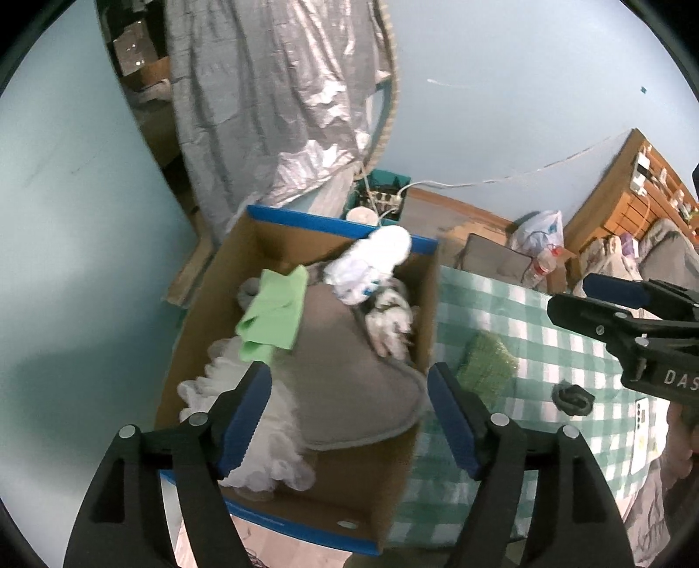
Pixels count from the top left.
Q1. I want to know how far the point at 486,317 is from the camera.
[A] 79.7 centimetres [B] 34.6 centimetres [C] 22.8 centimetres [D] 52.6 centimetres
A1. B

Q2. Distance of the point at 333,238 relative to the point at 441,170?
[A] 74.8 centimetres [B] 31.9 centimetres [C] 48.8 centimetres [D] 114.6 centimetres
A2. D

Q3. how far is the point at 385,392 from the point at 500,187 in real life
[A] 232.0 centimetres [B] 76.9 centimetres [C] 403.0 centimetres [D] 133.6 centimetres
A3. D

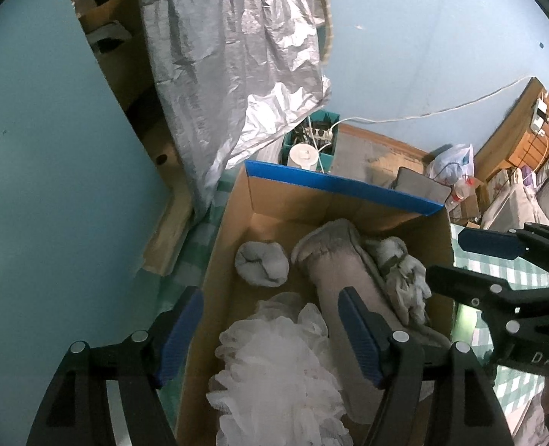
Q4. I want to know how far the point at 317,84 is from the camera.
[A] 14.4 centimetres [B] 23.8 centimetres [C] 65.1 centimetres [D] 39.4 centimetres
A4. D

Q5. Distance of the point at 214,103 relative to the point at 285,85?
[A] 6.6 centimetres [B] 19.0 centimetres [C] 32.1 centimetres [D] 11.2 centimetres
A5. B

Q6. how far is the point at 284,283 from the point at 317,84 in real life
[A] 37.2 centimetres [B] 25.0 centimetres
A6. A

